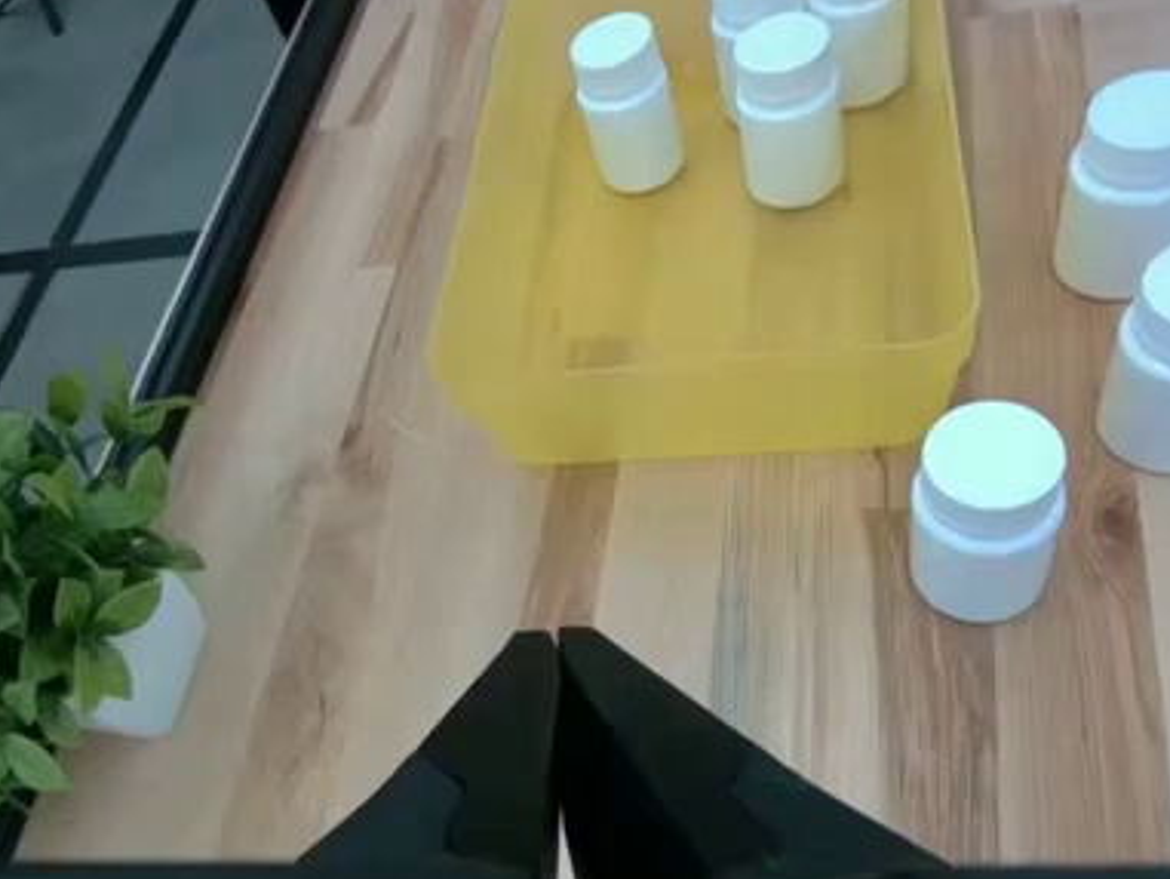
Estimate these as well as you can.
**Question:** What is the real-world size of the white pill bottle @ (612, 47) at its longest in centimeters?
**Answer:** about 7.4 cm

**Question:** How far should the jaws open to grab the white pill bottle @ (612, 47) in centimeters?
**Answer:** about 3.7 cm

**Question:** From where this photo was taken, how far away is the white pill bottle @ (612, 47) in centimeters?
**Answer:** about 41.6 cm

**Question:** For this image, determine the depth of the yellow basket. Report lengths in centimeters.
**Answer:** about 42.0 cm

